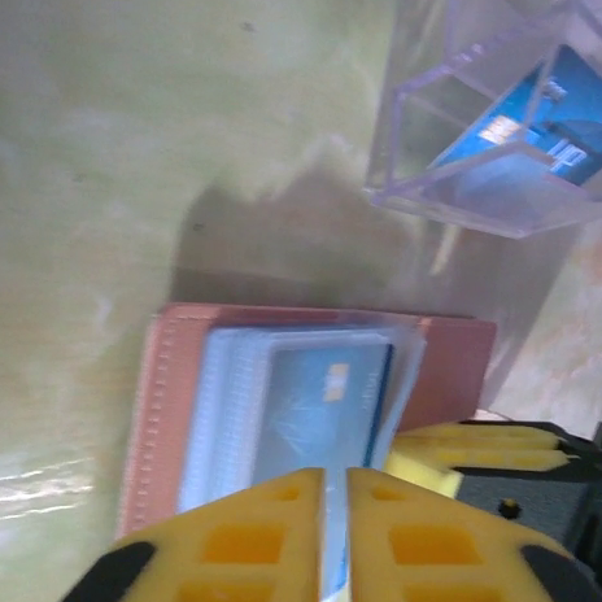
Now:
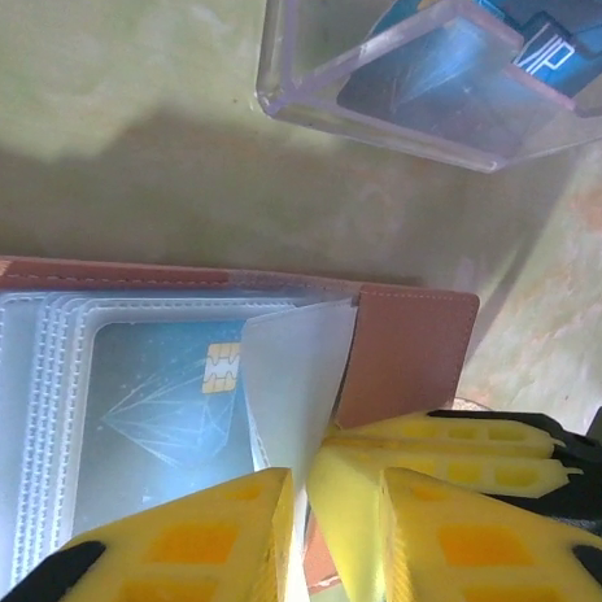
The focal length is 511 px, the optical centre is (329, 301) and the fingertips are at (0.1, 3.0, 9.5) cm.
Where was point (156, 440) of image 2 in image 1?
[296, 437]
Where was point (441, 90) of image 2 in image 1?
[491, 187]
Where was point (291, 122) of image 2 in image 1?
[387, 208]
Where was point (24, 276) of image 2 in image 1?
[226, 318]
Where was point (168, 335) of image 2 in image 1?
[309, 358]
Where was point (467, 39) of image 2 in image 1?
[518, 161]
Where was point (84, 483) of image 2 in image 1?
[256, 468]
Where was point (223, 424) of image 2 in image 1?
[334, 426]
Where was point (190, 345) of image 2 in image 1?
[320, 366]
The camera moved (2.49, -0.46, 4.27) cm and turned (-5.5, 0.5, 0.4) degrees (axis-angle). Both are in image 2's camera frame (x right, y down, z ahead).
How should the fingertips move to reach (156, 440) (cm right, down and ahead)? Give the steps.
In image 1: (296, 437)
Lens distortion: small
With the camera's turn undone = (296, 437) rotated by (5.5, -0.5, -0.4) degrees = (293, 386)
Shift in x = 293 - 156 = 137 px
Pixels from centre = 293 - 329 = -36 px
Depth = (focal length * move right - pixels from centre * move ahead) / shift = (511 * 2.49 - (-36) * 4.27) / 137 = (1272.39 - (-153.72)) / 137 = 1426.11 / 137 = 10.4 cm
Right of the camera = (x - centre x) * depth / focal length = (156 - 329) * 10.4 / 511 = -3.5 cm
Down from the camera = (y - centre y) * depth / focal length = (440 - 301) * 10.4 / 511 = 2.8 cm
From the fingertips = (right, down, depth) - fingertips = (-3.5, 2.8, 10.4) - (0.1, 3.0, 9.5) = (-3.6, -0.2, 0.9) cm
Between the fingers? maybe
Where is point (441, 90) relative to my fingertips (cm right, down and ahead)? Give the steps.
In image 1: (491, 187)
Lens distortion: small
With the camera's turn undone = (491, 187) rotated by (5.5, -0.5, -0.4) degrees = (489, 133)
Shift in x = 489 - 441 = 48 px
Pixels from centre = 489 - 329 = 160 px
Depth = (focal length * move right - pixels from centre * move ahead) / shift = (511 * 2.49 - 160 * 4.27) / 48 = (1272.39 - 683.2) / 48 = 589.19 / 48 = 12.3 cm
Right of the camera = (x - centre x) * depth / focal length = (441 - 329) * 12.3 / 511 = 2.7 cm
Down from the camera = (y - centre y) * depth / focal length = (90 - 301) * 12.3 / 511 = -5.1 cm
From the fingertips = (right, down, depth) - fingertips = (2.7, -5.1, 12.3) - (0.1, 3.0, 9.5) = (2.6, -8.1, 2.8) cm
Between the fingers? no
